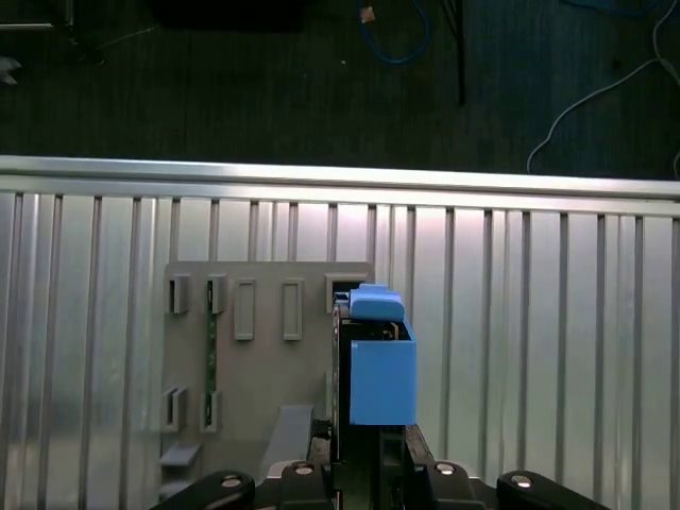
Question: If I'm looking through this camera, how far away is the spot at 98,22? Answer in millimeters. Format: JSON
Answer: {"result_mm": 1250}

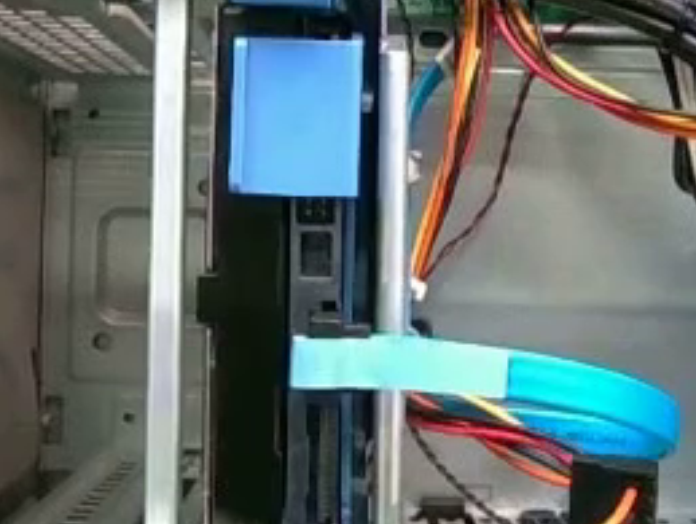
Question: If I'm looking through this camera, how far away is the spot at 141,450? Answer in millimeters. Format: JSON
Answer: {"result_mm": 327}

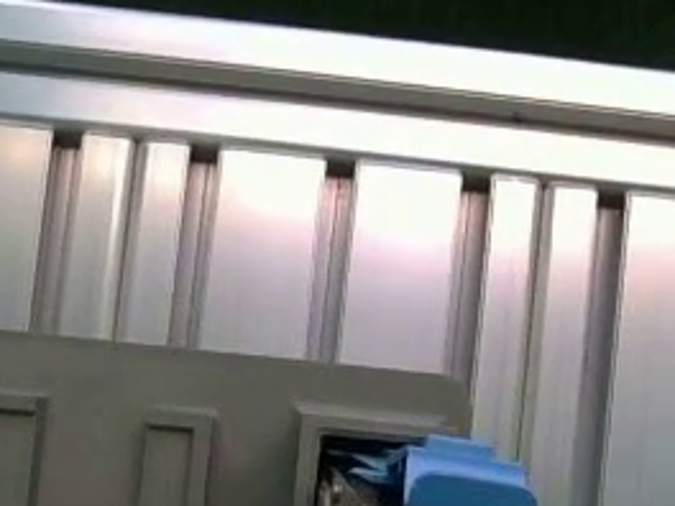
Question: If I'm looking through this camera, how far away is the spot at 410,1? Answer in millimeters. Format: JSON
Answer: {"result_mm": 1162}

